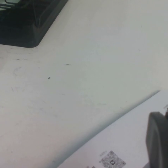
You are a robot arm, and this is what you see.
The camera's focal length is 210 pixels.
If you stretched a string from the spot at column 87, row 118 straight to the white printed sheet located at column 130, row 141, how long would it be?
About 5.9 centimetres
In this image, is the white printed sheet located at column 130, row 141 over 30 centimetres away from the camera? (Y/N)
N
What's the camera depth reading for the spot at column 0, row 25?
About 37.9 centimetres
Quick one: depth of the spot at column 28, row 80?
About 32.4 centimetres
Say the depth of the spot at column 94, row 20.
About 49.0 centimetres
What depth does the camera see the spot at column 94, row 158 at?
About 22.2 centimetres
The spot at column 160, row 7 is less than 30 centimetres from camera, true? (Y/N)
N
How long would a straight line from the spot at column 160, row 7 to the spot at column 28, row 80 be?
About 40.3 centimetres
